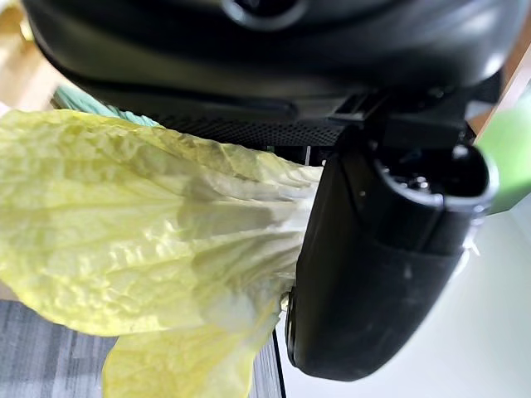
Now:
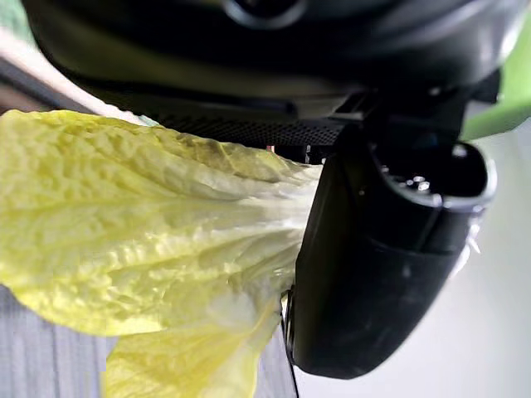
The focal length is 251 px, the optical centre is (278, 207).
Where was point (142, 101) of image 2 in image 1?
on the gripper
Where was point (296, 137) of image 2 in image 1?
on the gripper
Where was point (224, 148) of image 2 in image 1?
moved
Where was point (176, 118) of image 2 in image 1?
on the gripper
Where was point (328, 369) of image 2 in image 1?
on the gripper
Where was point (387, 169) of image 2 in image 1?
on the gripper
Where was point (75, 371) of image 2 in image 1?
out of view
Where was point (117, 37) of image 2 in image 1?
on the gripper
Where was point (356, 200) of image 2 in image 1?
on the gripper
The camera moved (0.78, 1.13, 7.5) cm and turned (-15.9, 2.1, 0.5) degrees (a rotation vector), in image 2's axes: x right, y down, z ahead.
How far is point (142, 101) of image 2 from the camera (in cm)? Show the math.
In image 1: it moves with the camera, so can't triangulate
Depth ≈ 6.0 cm
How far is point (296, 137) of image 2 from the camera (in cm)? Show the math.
In image 1: it moves with the camera, so can't triangulate
Depth ≈ 8.3 cm
